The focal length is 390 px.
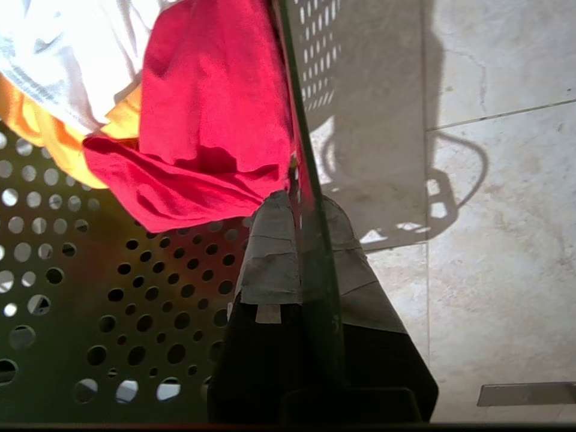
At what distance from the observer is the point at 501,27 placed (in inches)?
14.55

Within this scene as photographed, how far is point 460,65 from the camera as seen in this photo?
1.295 feet

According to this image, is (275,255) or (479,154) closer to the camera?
(275,255)

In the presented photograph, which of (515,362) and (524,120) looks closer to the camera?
(524,120)

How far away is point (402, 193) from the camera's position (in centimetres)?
50.9

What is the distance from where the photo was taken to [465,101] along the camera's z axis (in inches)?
16.59

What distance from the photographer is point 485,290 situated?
639 mm

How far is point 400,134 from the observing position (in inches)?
17.70

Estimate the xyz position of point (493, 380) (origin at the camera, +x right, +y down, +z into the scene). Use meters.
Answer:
(0.437, 0.350, 0.845)

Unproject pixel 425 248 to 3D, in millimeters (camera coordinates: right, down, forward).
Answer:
(200, 48, 580)

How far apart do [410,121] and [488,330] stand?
481 mm

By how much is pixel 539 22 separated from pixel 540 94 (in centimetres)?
7.9

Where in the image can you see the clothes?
(205,114)

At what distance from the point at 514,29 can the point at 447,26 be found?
0.062m

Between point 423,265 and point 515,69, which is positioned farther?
point 423,265

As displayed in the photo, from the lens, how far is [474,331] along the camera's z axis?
727mm

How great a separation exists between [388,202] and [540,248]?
25.3 cm

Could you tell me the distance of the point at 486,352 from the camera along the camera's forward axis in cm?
77.3
